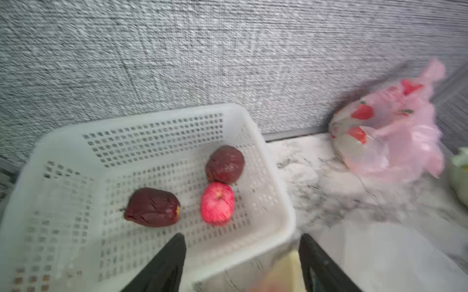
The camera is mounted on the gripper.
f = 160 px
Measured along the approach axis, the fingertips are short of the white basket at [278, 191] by 138 millimetres.
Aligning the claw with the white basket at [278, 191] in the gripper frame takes 62 millimetres right and 85 millimetres down.
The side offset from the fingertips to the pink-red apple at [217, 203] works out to 34 millimetres left.
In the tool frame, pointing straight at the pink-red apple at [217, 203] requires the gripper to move down.
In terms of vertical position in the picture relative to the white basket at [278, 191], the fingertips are further down.
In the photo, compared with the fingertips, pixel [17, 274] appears lower.
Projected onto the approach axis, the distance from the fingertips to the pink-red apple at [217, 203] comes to 136 millimetres.
